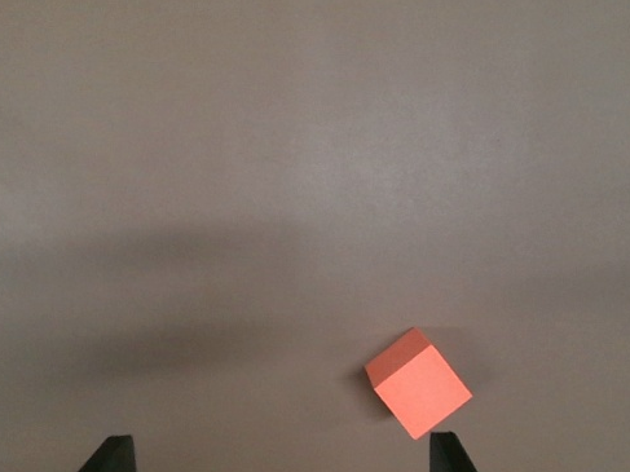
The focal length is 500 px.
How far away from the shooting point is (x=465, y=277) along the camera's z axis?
1.545 feet

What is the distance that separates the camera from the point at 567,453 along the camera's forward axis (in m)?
0.49

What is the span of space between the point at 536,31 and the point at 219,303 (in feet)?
1.25

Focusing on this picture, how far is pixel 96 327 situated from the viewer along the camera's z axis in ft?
1.50

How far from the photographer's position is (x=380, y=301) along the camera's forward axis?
0.47 meters

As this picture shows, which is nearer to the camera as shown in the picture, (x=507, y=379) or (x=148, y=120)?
(x=148, y=120)

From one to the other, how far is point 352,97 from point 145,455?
38.6 centimetres

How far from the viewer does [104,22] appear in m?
0.44

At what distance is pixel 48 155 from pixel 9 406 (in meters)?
0.23

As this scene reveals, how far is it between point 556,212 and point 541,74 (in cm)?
12.9

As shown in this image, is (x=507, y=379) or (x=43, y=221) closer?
(x=43, y=221)

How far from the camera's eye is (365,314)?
1.535ft

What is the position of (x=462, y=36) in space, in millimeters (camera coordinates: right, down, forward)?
(133, -179, 457)

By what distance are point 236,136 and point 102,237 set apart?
151 millimetres

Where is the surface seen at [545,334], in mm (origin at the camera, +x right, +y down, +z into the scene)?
(223, 96, 478)

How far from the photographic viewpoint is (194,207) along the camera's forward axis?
0.45 m

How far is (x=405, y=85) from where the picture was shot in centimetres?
45.7

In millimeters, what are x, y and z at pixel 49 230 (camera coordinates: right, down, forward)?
(-238, -4, 448)

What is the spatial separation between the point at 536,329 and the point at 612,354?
0.08 m

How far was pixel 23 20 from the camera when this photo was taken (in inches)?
17.14
